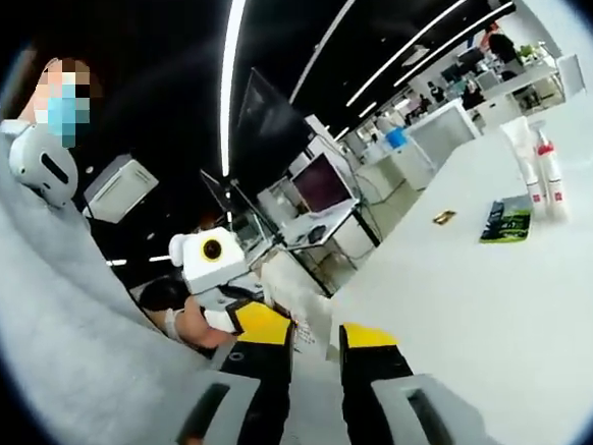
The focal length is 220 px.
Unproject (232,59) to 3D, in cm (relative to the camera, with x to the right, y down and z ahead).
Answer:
(-66.3, -160.4, 161.4)

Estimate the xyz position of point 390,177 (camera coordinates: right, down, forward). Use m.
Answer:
(1.712, -0.828, 3.620)

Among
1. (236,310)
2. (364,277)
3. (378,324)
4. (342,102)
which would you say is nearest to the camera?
(236,310)

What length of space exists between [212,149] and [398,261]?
364.4 centimetres

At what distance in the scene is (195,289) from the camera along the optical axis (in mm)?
212

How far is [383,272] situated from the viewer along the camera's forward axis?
51.7cm

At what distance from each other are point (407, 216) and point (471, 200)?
0.268 metres

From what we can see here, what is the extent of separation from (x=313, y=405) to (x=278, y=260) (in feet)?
5.260

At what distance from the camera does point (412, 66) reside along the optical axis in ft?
13.046

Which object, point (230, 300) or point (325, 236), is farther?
point (325, 236)

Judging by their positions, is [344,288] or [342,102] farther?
[342,102]

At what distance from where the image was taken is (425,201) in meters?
0.680

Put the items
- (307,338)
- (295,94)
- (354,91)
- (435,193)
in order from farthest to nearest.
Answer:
(354,91), (295,94), (435,193), (307,338)

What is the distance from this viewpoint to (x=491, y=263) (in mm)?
252

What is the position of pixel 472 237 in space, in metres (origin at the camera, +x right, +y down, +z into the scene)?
(0.369, 0.032, 0.344)

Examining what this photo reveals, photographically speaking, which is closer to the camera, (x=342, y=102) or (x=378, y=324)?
(x=378, y=324)

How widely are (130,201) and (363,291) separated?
10.093 ft

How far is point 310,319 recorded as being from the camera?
122mm

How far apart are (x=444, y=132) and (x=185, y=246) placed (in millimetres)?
1350

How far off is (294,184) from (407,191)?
278.7 cm

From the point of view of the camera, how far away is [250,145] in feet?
3.618

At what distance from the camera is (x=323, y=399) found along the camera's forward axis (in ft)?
0.880

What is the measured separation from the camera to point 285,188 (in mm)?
5531
